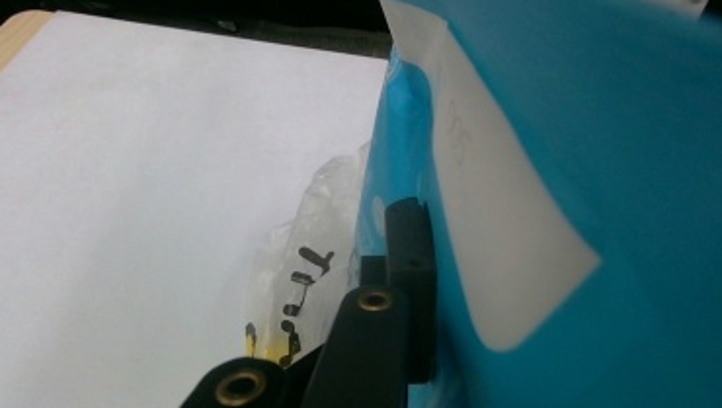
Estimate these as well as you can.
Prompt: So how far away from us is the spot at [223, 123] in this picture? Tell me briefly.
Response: Looking through the camera, the spot at [223, 123] is about 41.5 cm away.

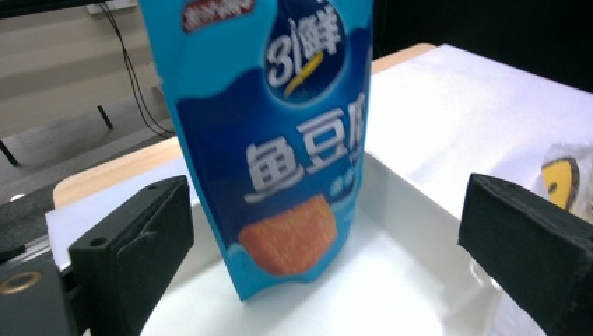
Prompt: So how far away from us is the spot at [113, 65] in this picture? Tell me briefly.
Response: Looking through the camera, the spot at [113, 65] is about 121.4 cm away.

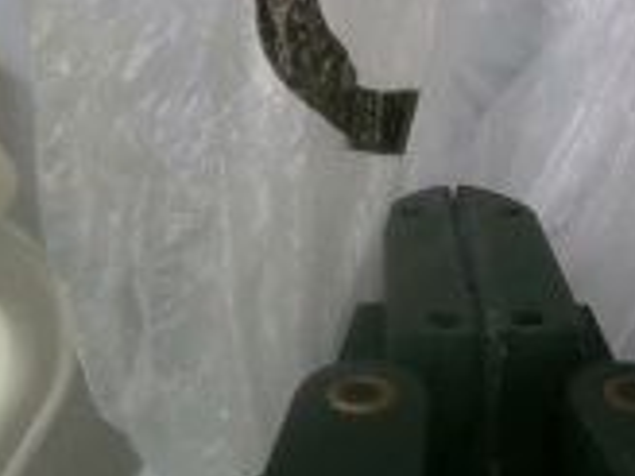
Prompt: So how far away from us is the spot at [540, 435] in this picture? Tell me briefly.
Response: Looking through the camera, the spot at [540, 435] is about 7.7 cm away.

